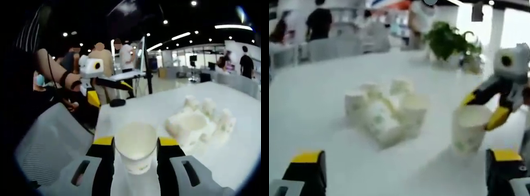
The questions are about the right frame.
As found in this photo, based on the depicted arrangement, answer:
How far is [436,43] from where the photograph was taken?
85.9 cm

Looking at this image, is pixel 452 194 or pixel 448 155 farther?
pixel 448 155

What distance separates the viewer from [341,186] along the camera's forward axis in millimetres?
186

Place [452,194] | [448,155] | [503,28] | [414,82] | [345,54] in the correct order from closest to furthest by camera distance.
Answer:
1. [452,194]
2. [448,155]
3. [414,82]
4. [345,54]
5. [503,28]

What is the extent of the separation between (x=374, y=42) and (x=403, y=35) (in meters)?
3.089

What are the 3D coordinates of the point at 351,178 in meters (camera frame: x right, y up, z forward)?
(-0.082, -0.138, 0.205)

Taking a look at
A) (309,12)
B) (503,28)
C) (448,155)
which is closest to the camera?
(448,155)

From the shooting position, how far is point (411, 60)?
1.020 m

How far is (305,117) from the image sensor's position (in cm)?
33.6

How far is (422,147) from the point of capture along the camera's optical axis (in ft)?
0.929

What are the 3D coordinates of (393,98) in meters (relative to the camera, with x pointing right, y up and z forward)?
(-0.014, -0.002, 0.344)

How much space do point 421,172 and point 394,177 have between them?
0.160 ft

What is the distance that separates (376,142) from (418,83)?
0.378 metres

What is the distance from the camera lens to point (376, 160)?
0.808ft

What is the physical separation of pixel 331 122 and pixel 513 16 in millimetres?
5804

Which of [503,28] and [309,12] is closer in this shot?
[309,12]

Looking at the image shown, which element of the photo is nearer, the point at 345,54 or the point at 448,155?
the point at 448,155

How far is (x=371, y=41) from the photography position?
2529mm

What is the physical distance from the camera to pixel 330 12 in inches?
73.20

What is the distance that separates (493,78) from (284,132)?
0.515 metres

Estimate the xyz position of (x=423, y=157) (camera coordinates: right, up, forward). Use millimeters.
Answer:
(47, -117, 260)

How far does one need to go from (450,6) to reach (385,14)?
2869 mm

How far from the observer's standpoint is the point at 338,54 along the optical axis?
3.448ft
